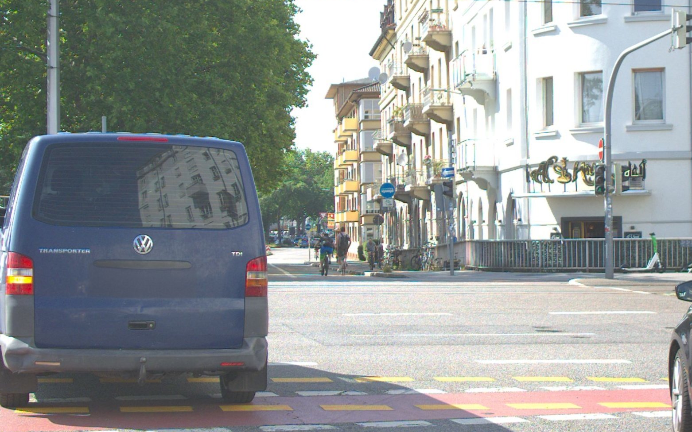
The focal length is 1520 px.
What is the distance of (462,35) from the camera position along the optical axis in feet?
230

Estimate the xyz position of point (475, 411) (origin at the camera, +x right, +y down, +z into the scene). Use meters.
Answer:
(0.94, 1.42, 11.02)

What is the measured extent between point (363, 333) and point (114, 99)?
1146 inches

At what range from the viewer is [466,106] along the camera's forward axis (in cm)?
6985

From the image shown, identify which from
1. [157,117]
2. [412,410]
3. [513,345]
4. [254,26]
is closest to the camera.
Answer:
[412,410]

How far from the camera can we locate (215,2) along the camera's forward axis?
47.8 meters

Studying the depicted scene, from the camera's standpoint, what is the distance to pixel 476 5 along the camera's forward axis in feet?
217

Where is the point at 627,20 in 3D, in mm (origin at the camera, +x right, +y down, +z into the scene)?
(8899, -6144, 47895)

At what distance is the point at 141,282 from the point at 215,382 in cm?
83

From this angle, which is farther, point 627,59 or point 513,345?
point 627,59

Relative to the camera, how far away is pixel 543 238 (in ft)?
149

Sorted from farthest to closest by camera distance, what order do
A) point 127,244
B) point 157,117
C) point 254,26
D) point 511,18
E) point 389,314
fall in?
point 511,18, point 254,26, point 157,117, point 389,314, point 127,244

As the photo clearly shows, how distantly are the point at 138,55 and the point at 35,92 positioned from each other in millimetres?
3269

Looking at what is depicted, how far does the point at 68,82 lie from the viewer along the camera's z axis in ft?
146

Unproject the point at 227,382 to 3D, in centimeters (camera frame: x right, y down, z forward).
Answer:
(-80, 112, 1026)

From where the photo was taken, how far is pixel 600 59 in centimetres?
4844

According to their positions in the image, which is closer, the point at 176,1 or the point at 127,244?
the point at 127,244

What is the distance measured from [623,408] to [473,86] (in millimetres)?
48991

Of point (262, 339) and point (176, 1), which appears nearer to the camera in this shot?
point (262, 339)

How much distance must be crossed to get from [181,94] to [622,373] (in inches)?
1244

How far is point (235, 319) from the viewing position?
32.7 feet

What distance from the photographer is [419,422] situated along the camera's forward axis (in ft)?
34.0

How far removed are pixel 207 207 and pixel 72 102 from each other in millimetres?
35599
